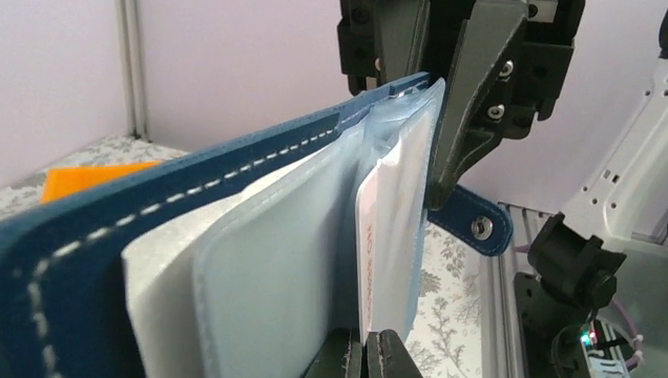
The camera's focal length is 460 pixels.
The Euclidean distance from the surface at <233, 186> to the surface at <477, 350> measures 517 mm.
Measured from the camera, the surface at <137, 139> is 940 mm away.
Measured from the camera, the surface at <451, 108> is 155 mm away.
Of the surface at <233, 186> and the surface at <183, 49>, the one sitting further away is the surface at <183, 49>.
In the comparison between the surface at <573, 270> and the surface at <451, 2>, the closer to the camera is the surface at <451, 2>.
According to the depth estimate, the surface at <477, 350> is 513 mm from the camera.
